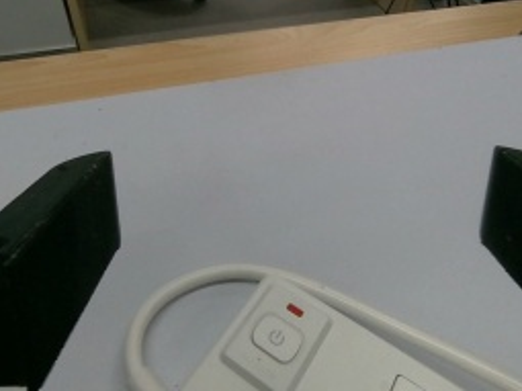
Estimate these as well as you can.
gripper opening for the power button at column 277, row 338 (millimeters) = 17
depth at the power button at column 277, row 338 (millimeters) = 168
